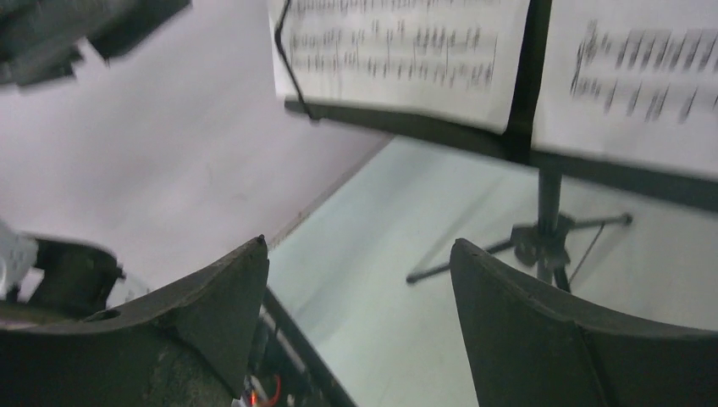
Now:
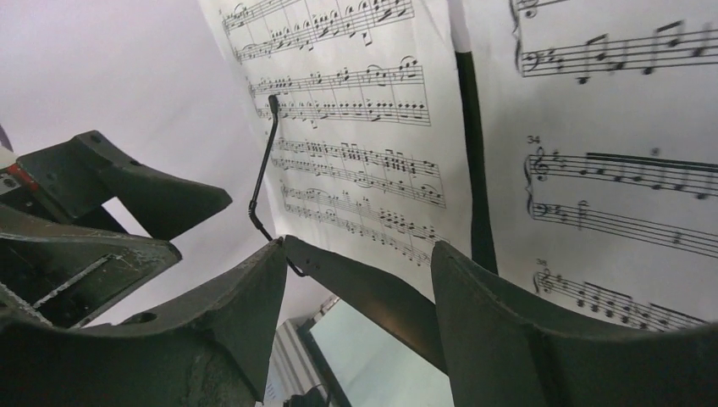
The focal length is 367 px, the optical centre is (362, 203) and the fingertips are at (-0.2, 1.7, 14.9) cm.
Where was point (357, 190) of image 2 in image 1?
[392, 18]
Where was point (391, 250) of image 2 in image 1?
[420, 79]
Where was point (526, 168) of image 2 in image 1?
out of view
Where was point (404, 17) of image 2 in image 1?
out of view
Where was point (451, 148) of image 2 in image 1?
out of view
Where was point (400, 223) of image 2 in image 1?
[438, 44]
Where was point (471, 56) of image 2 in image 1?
out of view
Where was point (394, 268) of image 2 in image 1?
[420, 102]
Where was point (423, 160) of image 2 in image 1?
out of view
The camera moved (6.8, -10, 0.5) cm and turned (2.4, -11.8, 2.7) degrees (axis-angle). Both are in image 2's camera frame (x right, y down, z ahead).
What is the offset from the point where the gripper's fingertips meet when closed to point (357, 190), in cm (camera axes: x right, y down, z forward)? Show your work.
In image 1: (392, 18)
Lens distortion: small
With the camera's turn undone = (392, 18) rotated by (-2.4, 11.8, -2.7) degrees = (460, 28)
Disparity in y = 28 − 190 = -162 px
Pixels from centre = 28 − 203 = -175 px
Depth = (focal length × move down − pixels from centre × move ahead) ÷ disparity = (367 × (-10) − (-175) × 0.5) ÷ (-162) = (-3670 − (-87.5)) ÷ (-162) = -3582.5 ÷ (-162) = 22.1 cm
Right of the camera = (x − centre x) × depth ÷ focal length = (357 − 362) × 22.1 ÷ 367 = -0.3 cm
Down from the camera = (y − centre y) × depth ÷ focal length = (190 − 203) × 22.1 ÷ 367 = -0.8 cm
From the fingertips = (right, down, depth) − fingertips = (-0.3, -0.8, 22.1) − (-0.2, 1.7, 14.9) = (-0.1, -2.5, 7.2) cm
Between the fingers? no
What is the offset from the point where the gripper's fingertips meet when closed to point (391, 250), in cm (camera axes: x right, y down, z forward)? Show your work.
In image 1: (420, 79)
Lens distortion: small
With the camera's turn undone = (420, 79) rotated by (-2.4, 11.8, -2.7) degrees = (494, 85)
Disparity in y = 85 − 250 = -165 px
Pixels from centre = 85 − 203 = -118 px
Depth = (focal length × move down − pixels from centre × move ahead) ÷ disparity = (367 × (-10) − (-118) × 0.5) ÷ (-165) = (-3670 − (-59)) ÷ (-165) = -3611 ÷ (-165) = 21.9 cm
Right of the camera = (x − centre x) × depth ÷ focal length = (391 − 362) × 21.9 ÷ 367 = 1.7 cm
Down from the camera = (y − centre y) × depth ÷ focal length = (250 − 203) × 21.9 ÷ 367 = 2.8 cm
From the fingertips = (right, down, depth) − fingertips = (1.7, 2.8, 21.9) − (-0.2, 1.7, 14.9) = (1.9, 1.1, 7.0) cm
Between the fingers? no
